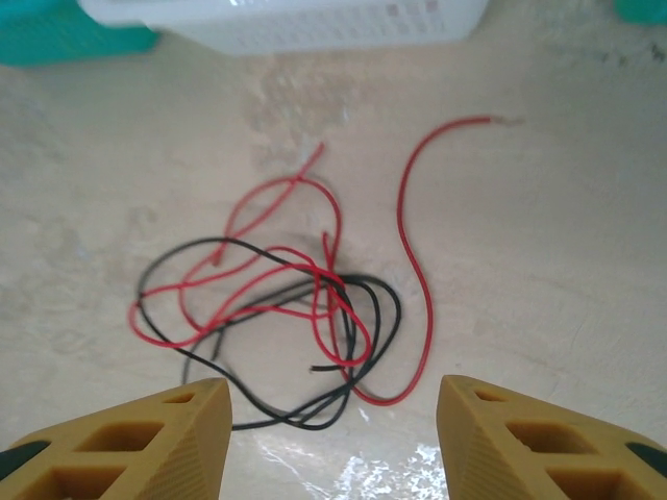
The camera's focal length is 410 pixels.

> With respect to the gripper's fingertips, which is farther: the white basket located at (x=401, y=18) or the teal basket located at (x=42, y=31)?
teal basket
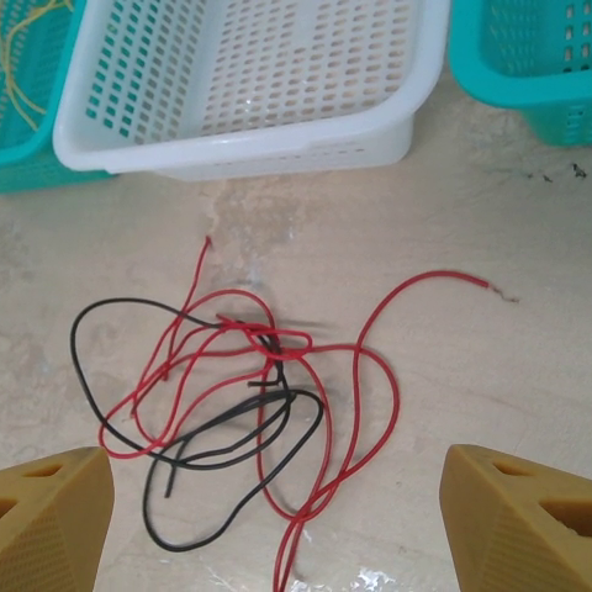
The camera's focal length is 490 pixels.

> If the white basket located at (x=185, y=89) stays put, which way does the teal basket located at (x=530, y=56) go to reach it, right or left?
left
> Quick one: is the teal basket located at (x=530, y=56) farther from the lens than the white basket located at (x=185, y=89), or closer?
closer
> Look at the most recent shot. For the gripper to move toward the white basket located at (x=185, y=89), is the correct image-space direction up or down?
up
